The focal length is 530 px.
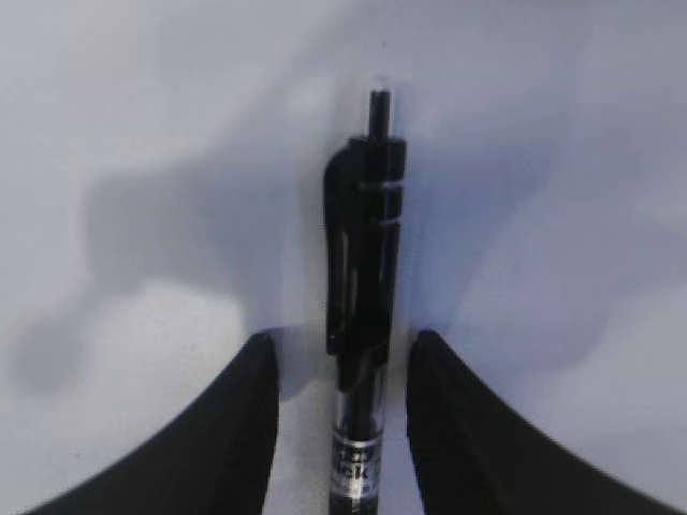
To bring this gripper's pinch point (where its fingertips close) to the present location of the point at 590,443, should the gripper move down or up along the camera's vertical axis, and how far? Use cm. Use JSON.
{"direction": "down", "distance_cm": 2.6}

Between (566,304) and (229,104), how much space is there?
87 mm

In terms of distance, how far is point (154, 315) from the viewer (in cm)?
12.0

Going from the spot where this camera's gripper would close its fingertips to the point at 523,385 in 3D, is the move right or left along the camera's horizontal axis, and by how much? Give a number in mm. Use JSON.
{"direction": "right", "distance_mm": 44}

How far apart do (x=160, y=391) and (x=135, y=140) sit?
0.059m

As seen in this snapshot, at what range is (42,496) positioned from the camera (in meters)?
0.134

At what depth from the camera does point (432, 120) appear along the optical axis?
110 millimetres

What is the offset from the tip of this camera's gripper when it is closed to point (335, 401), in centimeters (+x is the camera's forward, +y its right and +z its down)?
(0.1, -0.1, 1.2)

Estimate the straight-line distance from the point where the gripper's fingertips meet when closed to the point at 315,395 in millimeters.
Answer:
15

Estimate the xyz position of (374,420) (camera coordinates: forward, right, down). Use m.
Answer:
(0.119, 0.006, 0.041)

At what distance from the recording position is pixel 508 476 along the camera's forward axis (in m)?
0.066

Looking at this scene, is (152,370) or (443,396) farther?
(152,370)

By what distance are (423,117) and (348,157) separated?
2.0 cm

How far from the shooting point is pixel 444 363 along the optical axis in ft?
0.327

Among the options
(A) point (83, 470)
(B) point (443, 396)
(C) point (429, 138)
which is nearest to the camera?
(B) point (443, 396)

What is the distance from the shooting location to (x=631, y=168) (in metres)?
0.114

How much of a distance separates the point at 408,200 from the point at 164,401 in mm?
75

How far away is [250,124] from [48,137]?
4.1 centimetres

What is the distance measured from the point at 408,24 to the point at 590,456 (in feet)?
0.369

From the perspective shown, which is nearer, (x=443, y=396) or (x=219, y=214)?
(x=443, y=396)

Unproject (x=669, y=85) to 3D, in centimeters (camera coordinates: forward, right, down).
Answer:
(10.9, 6.6, -3.1)

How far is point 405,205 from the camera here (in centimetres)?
11.5

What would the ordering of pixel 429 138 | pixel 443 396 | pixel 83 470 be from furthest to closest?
pixel 83 470 > pixel 429 138 > pixel 443 396

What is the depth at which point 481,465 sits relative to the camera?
69 millimetres

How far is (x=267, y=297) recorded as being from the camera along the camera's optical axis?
12.0cm

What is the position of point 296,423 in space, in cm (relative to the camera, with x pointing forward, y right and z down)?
(12.9, -1.2, 4.5)

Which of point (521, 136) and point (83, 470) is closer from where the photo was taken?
point (521, 136)
